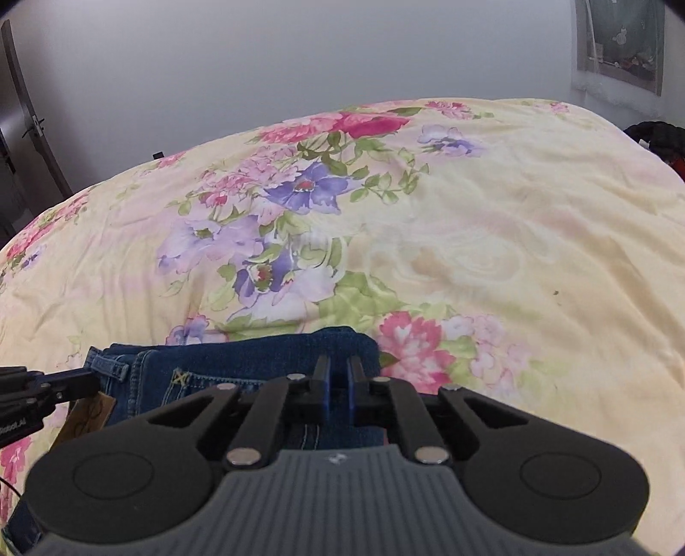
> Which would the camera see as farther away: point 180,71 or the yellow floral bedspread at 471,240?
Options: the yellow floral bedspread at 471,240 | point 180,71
point 180,71
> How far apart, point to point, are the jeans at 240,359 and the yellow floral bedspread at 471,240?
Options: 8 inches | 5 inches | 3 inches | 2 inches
8 inches
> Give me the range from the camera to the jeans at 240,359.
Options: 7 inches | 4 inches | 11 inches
7 inches
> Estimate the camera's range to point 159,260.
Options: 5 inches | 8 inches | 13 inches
13 inches
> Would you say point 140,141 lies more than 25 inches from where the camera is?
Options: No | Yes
Yes
